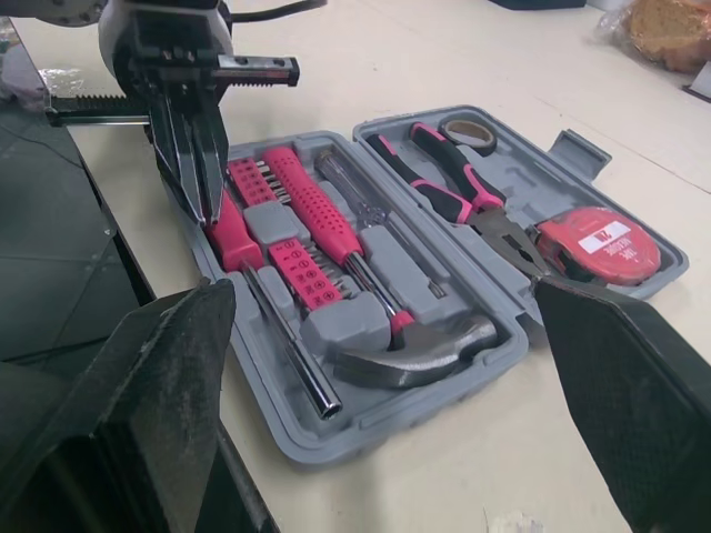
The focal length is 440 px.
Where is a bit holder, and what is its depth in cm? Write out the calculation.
Pixel: (296, 267)
Endpoints: (289, 286), (316, 263)
Size in the image = sqrt((316 - 289)**2 + (286 - 263)**2) = 35 px
Real size ~ 1.8 cm
Depth = focal length * real size / size in the image = 440 * 1.8 / 35 = 22.6 cm
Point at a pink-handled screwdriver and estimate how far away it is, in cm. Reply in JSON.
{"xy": [231, 239], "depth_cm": 21.8}
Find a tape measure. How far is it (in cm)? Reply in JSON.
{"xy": [594, 244], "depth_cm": 24.0}
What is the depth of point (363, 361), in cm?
18.1
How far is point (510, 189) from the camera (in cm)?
28.9
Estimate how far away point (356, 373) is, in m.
0.183
